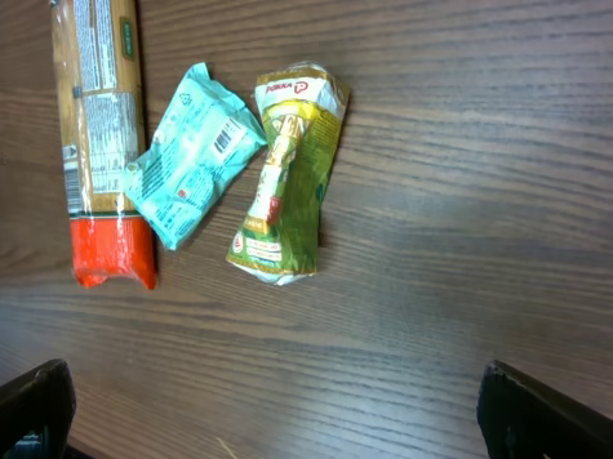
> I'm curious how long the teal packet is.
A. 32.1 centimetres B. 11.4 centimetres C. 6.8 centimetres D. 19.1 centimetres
B.
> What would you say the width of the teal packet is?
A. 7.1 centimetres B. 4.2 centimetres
A.
